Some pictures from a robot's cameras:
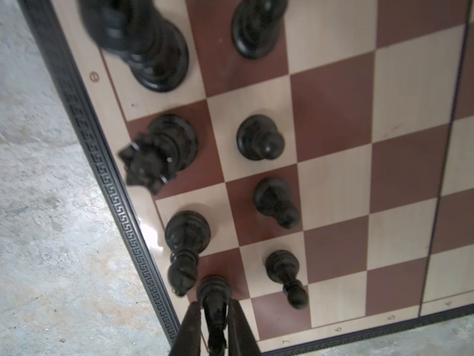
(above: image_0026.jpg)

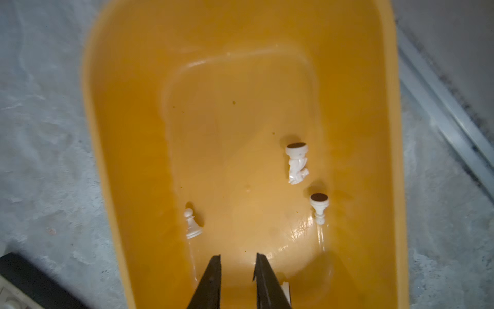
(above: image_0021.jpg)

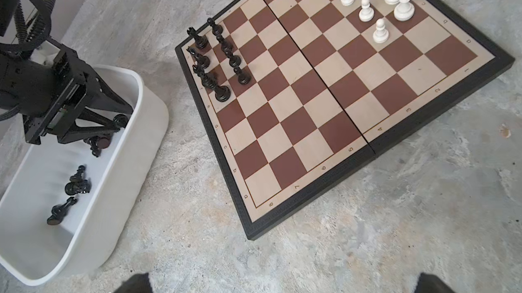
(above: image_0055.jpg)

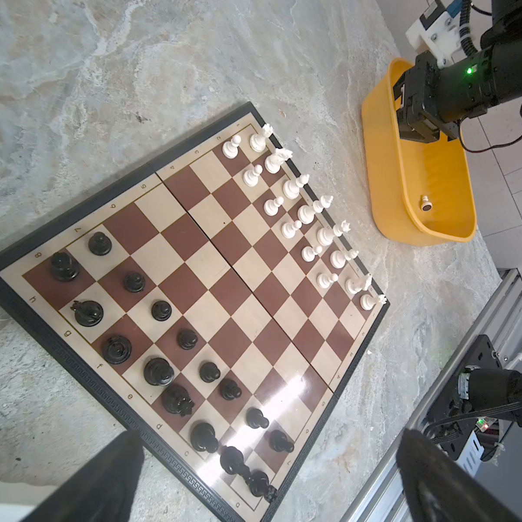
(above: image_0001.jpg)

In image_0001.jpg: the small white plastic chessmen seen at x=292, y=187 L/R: Right.
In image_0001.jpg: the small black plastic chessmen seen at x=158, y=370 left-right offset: Left: 8cm.
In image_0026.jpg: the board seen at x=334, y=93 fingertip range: 10cm.
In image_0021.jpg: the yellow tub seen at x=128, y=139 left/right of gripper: Left.
